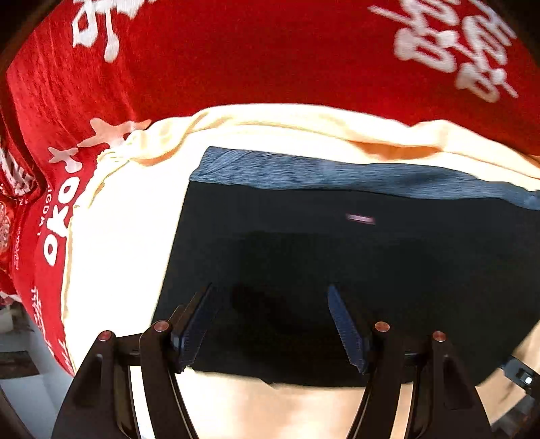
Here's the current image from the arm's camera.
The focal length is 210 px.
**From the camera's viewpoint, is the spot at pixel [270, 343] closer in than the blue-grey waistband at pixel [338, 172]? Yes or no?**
yes

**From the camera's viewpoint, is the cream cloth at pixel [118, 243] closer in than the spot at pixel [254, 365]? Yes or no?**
no

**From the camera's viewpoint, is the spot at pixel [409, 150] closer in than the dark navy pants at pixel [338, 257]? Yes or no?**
no

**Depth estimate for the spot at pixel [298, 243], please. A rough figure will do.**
16 centimeters

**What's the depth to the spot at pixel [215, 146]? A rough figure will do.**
21 centimeters

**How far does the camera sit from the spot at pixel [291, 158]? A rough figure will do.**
18 centimeters

